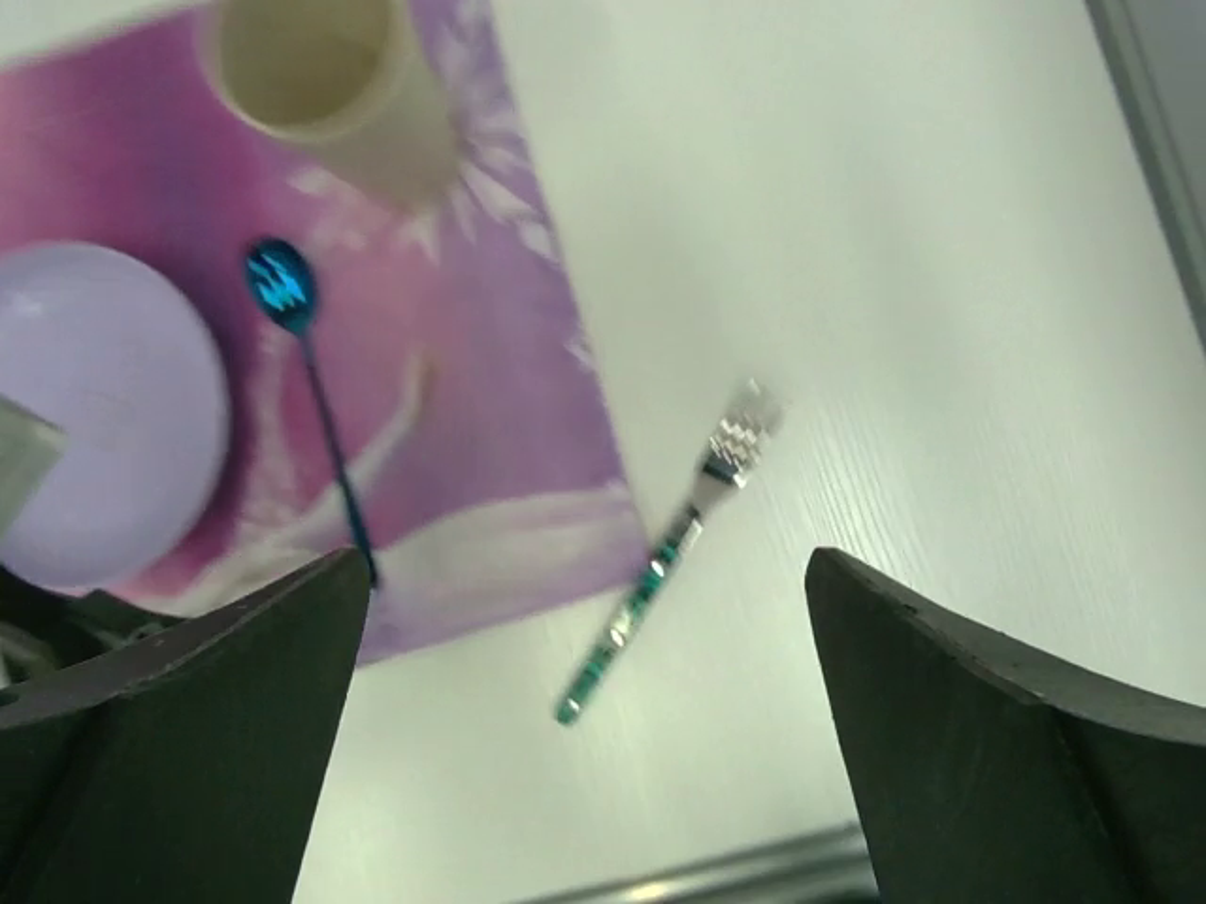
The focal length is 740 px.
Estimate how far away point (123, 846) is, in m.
0.073
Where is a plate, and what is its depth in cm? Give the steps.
Location: (110, 356)
Opposite edges: (114, 251), (114, 581)
Size in pixels = 581 − 251 = 330 px
Physical size ≈ 18.9 cm
Depth = focal length × physical size / size in pixels = 740 × 18.9 / 330 = 42.4 cm
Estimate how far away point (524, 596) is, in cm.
41.3
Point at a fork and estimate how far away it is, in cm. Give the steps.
Location: (735, 447)
Opposite edges: (611, 665), (766, 391)
Size in pixels = √((766 − 611)² + (665 − 391)²) = 315 px
Physical size ≈ 17.4 cm
Depth = focal length × physical size / size in pixels = 740 × 17.4 / 315 = 40.9 cm
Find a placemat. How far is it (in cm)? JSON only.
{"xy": [455, 349], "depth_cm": 42.1}
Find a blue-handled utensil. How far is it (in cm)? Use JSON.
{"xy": [277, 274], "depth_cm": 41.1}
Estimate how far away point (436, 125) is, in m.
0.368
